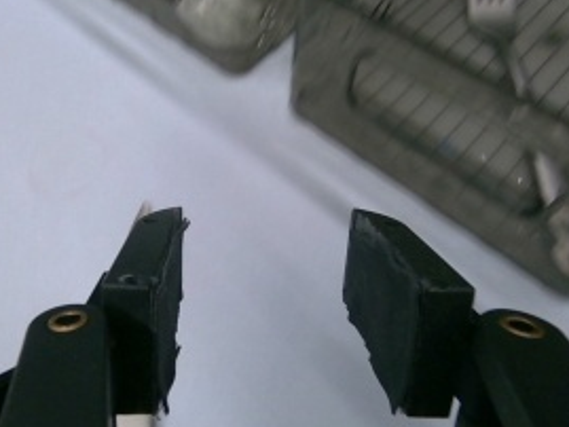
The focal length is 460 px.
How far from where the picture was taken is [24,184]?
0.684 feet

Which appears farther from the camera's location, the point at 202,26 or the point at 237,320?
the point at 202,26

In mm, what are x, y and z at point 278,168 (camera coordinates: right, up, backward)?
(-4, 21, -216)

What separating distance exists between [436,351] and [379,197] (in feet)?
0.456

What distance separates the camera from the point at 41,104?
9.08 inches

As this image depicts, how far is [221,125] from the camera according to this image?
22.6 centimetres

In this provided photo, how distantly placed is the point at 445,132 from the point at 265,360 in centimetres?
13.6

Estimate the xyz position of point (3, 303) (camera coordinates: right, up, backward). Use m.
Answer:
(-0.120, -0.039, -0.182)

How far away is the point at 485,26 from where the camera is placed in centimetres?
26.2

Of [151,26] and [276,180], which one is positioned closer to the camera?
[276,180]

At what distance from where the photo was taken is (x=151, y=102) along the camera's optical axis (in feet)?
0.763

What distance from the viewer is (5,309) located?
182mm

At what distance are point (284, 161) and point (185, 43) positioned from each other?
0.311ft

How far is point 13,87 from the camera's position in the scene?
23.6 cm

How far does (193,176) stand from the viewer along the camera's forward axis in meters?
0.213

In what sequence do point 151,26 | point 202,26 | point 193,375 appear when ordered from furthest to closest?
1. point 151,26
2. point 202,26
3. point 193,375

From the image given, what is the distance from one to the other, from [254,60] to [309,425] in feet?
0.573

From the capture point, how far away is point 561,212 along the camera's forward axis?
164 mm

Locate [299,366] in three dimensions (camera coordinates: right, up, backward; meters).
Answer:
(0.005, -0.058, -0.176)

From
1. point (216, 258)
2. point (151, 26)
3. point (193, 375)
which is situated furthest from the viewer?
point (151, 26)

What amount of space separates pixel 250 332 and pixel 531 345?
12.6 cm

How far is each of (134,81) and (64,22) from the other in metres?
0.070

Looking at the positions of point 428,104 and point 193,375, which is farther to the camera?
point 428,104
